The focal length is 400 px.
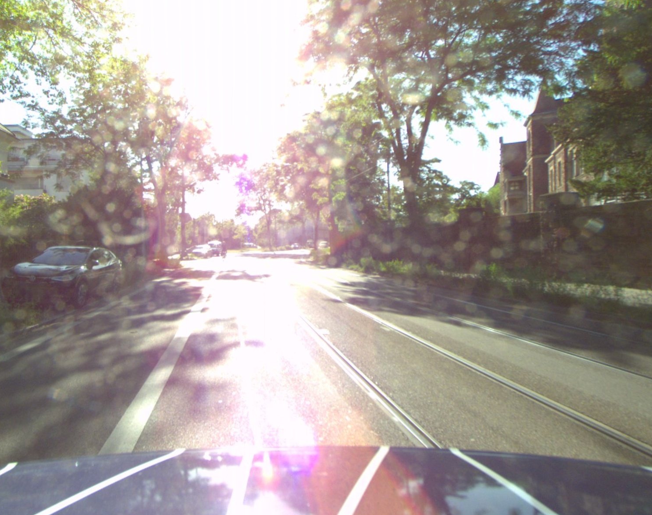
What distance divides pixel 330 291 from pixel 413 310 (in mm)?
3785

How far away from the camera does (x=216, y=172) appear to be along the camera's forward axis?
37.4 m

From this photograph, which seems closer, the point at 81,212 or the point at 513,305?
the point at 513,305

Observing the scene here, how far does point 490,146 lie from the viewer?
1885 centimetres

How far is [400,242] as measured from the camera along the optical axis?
2603 cm

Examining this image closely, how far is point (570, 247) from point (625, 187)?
24.1 ft

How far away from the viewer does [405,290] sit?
14218 millimetres

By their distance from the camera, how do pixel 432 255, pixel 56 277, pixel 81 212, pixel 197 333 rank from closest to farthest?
pixel 197 333
pixel 56 277
pixel 432 255
pixel 81 212

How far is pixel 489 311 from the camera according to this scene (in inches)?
407

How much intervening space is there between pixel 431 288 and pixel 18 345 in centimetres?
1215

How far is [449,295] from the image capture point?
13.1 m

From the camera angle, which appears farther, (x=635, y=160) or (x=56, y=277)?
(x=635, y=160)

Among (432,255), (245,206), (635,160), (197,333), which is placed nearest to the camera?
(197,333)

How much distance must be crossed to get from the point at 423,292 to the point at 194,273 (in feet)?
44.7

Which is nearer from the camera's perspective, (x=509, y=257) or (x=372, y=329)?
(x=372, y=329)

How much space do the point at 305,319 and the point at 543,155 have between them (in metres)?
62.3

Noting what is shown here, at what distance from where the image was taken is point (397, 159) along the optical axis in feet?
50.6

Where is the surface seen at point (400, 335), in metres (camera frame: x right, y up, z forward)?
(1.22, -1.38, 7.53)

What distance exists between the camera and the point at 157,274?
64.0 feet

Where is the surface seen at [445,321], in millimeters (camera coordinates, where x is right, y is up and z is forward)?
(2381, -1341, 9092)

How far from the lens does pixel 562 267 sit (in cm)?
1417

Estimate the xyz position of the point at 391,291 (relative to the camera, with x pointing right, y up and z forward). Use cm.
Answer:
(197, -111, 1394)

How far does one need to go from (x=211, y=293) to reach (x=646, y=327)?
10524 millimetres
